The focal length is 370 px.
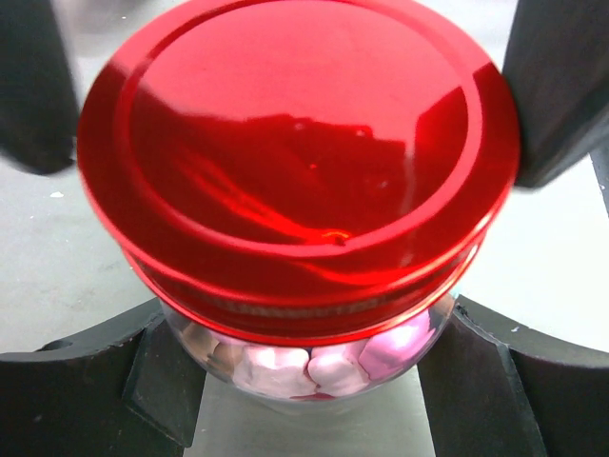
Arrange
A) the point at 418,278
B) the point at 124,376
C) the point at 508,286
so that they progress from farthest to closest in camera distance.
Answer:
the point at 508,286
the point at 124,376
the point at 418,278

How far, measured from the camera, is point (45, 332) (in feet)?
0.556

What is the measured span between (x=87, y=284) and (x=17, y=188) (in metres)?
0.082

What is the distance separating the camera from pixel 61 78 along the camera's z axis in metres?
0.059

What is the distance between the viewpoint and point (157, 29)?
60 millimetres

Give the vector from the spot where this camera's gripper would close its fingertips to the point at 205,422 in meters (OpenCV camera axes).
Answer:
(-0.043, 0.059, 0.001)

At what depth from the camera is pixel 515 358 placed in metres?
0.067

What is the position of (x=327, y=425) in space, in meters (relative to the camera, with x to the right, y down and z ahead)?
(0.007, 0.079, 0.149)

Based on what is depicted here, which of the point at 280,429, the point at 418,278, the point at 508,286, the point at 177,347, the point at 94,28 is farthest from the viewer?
the point at 94,28

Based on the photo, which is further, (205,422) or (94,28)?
(94,28)

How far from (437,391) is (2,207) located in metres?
0.236

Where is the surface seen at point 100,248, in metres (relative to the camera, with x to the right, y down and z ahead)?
(-0.108, 0.010, 0.190)

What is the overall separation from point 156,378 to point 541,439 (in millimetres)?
82

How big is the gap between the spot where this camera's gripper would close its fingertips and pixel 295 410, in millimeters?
56

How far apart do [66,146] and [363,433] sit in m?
0.143

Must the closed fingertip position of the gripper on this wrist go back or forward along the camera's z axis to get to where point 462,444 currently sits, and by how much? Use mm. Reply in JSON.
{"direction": "back", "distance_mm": 58}

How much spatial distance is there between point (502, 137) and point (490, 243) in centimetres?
15.1

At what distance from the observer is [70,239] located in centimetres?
19.3

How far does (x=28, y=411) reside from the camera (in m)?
0.054

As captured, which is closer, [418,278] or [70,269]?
[418,278]

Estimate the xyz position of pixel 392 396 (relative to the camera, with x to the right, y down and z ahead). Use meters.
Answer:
(0.035, 0.069, 0.154)

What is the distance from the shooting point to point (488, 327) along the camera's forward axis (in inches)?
3.38

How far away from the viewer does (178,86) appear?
5.5 cm

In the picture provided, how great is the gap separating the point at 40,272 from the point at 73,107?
16.0 cm

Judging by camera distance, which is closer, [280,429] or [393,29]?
[393,29]

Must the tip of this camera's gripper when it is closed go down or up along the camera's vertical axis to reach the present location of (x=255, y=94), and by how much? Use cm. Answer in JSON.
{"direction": "up", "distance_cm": 3.9}

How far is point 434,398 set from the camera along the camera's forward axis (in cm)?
11.3
